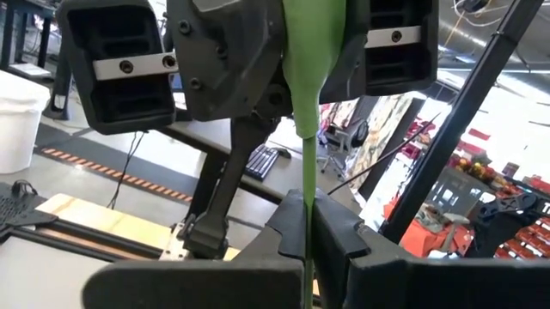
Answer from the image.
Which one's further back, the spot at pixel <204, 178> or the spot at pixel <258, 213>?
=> The spot at pixel <258, 213> is more distant.
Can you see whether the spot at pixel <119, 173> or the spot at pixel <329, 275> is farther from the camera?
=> I'd go with the spot at pixel <119, 173>.
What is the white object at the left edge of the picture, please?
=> A white bucket or bin.
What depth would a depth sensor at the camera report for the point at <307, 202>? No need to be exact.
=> 9 cm, roughly.
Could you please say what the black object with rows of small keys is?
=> It is a computer keyboard.
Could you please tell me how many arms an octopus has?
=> Eight arms.
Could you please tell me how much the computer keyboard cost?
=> Sorry, the photo can't show that.
